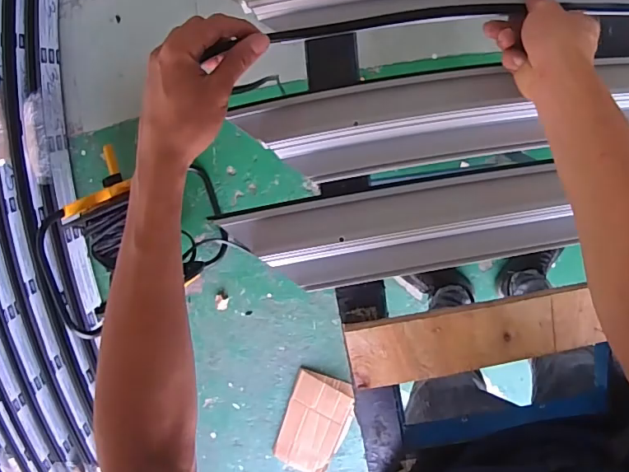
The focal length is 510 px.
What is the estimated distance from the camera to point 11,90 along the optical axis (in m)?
1.247

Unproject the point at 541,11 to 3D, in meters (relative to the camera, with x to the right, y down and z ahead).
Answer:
(0.173, -0.187, 0.354)

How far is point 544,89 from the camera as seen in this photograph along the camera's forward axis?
13.54 inches

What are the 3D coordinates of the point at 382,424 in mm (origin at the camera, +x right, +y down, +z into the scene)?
(71, 219, 561)

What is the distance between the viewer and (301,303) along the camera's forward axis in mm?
1406

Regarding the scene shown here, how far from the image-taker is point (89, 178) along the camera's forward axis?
4.563ft

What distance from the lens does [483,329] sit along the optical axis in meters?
0.499

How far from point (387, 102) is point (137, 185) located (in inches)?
9.15

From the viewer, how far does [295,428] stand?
145.6 centimetres

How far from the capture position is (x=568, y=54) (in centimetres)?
32.2

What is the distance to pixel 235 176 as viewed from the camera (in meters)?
1.344

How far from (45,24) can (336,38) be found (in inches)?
47.22

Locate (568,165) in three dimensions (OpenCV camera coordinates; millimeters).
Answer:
(178, -52, 326)

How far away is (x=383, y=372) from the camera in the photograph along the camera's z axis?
523 millimetres

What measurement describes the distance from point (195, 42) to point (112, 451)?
0.309 m
